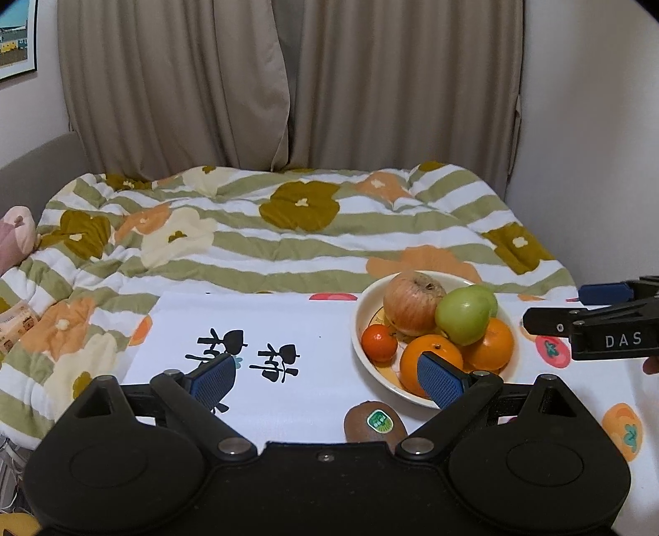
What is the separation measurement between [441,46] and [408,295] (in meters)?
1.235

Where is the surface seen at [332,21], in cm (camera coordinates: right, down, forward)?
(1.5, -98.8, 95.0)

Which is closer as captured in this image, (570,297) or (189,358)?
(189,358)

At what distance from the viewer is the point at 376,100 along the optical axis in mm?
1169

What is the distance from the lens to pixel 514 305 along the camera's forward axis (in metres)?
0.397

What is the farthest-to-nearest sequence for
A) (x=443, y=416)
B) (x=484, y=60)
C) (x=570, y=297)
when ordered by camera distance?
(x=484, y=60), (x=570, y=297), (x=443, y=416)

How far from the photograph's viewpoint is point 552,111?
34.33 inches

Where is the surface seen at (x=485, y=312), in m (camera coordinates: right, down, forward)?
(0.150, 0.041, 0.269)

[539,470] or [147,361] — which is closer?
[539,470]

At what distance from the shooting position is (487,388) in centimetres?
8.5

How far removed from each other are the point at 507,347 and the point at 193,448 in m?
0.317

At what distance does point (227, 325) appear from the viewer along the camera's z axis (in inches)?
14.30

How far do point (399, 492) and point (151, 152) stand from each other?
64.72 inches

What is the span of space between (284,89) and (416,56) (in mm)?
584

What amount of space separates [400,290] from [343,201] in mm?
646

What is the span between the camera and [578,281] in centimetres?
84.9

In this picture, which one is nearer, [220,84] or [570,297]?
[570,297]

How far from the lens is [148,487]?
0.040 metres

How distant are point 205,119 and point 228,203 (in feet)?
1.627

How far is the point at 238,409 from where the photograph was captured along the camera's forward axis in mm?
272

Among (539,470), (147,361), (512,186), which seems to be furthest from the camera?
(512,186)

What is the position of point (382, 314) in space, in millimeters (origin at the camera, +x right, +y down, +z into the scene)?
(64, 57, 371)

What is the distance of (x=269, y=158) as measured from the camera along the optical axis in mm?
1189
